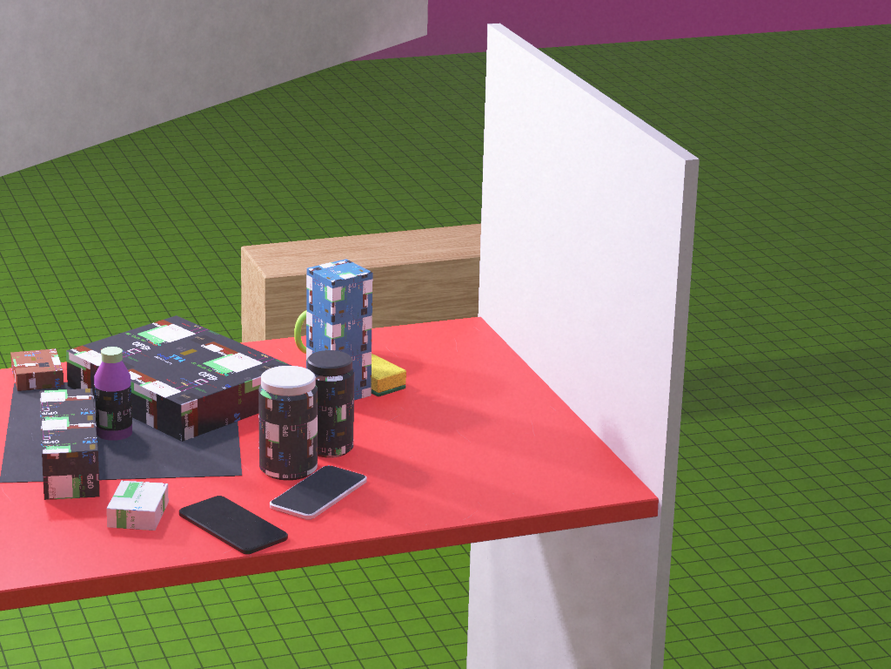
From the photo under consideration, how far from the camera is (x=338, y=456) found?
316.3 cm

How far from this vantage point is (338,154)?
6985 millimetres

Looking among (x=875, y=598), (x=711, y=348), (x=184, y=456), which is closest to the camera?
(x=184, y=456)

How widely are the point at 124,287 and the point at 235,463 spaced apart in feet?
9.214

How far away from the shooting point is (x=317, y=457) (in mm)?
3114

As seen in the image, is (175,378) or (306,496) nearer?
(306,496)

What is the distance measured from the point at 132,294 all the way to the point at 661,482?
118.24 inches

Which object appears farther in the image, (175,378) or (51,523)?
(175,378)

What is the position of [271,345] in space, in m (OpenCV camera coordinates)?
(-0.277, 0.017, 3.542)

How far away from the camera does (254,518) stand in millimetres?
2965

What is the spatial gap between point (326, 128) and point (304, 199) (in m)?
0.714

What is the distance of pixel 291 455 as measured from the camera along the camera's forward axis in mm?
3073

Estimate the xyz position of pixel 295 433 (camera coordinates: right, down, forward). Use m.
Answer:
(-0.206, 0.135, 3.061)

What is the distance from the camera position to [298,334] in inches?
135.15

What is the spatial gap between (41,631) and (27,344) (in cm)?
142.6

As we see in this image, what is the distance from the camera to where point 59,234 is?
623.9 centimetres

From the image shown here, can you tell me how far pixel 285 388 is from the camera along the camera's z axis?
9.966ft
